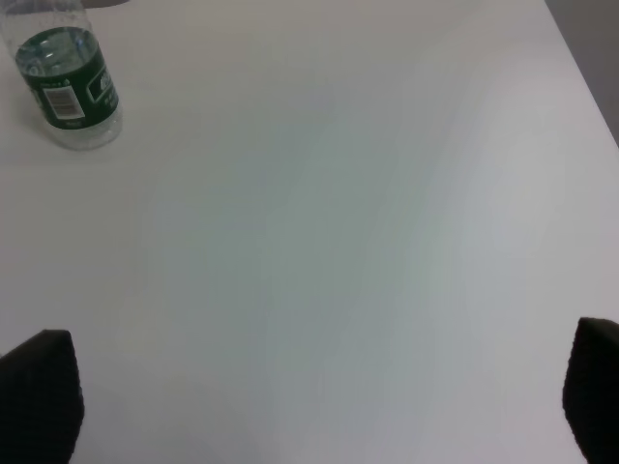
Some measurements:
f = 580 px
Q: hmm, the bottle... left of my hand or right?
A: left
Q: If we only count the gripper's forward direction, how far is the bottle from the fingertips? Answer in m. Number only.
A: 0.306
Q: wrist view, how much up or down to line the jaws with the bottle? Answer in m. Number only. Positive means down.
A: -0.048
